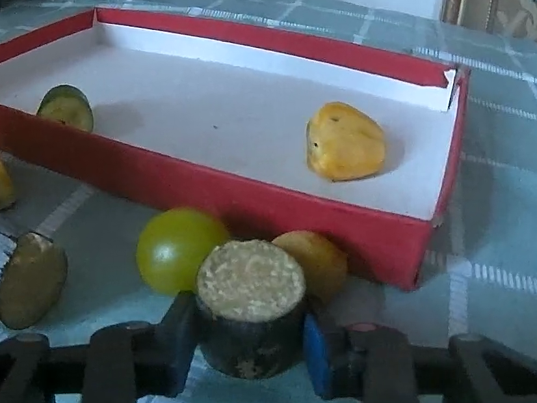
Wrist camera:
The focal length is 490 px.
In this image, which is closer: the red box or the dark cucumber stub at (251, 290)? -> the dark cucumber stub
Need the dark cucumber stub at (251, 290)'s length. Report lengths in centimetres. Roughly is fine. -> 4 centimetres
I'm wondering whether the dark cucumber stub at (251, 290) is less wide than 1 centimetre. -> nope
